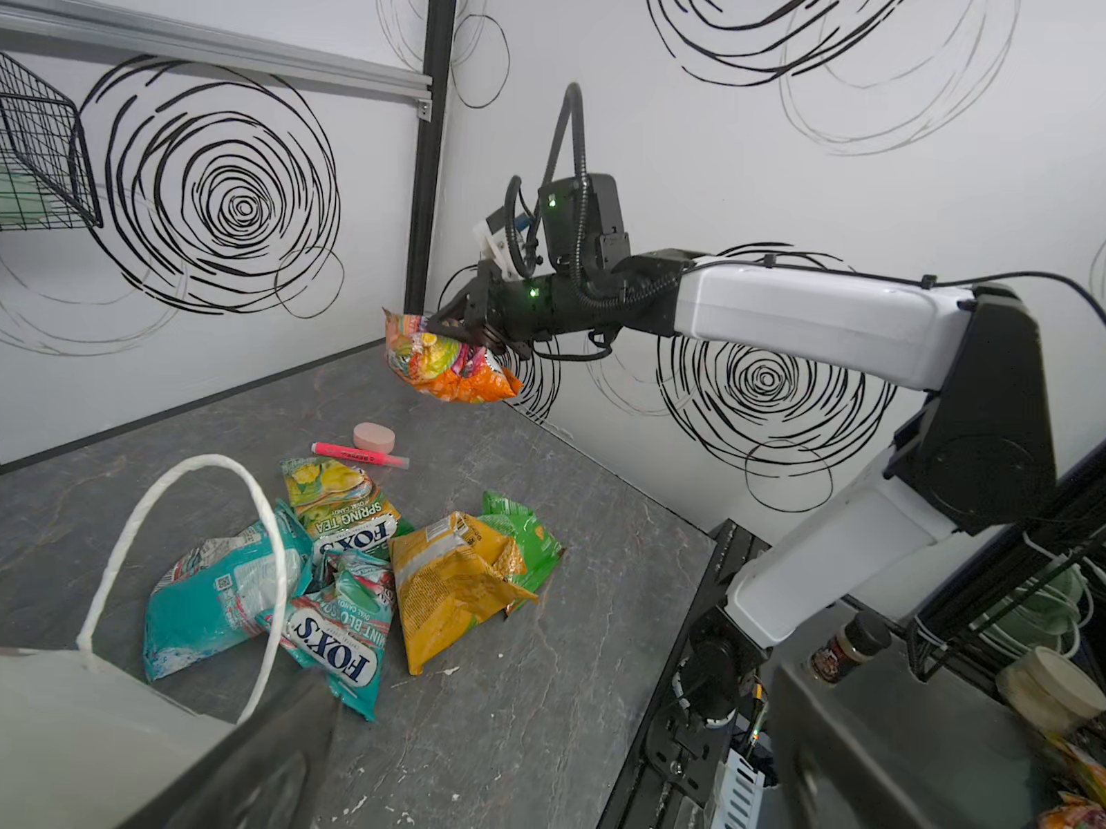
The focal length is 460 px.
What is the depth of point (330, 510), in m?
0.528
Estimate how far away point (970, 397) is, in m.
0.269
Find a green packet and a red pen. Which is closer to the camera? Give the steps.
Green packet: pixel (509, 516), depth: about 56.7 cm
Red pen: pixel (402, 464), depth: about 67.8 cm
Comparison: 56.7 < 67.8
Closer: green packet
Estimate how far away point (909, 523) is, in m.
0.324
